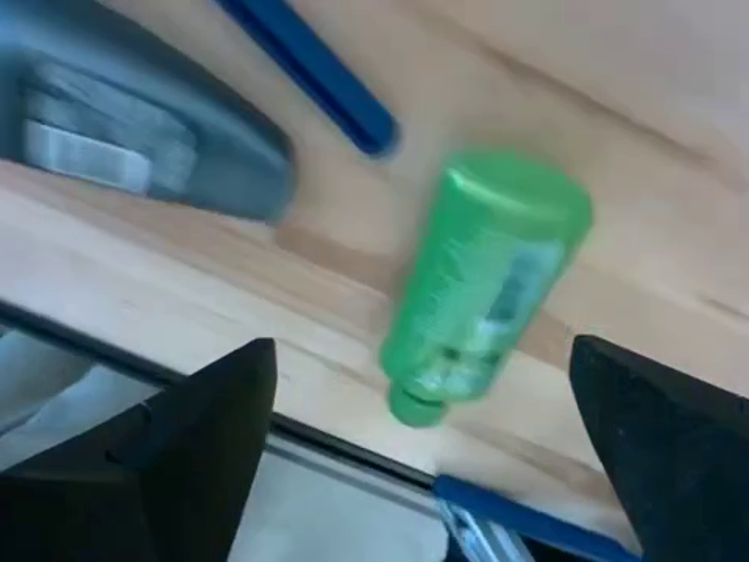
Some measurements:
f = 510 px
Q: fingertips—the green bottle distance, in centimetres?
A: 3.4 centimeters.
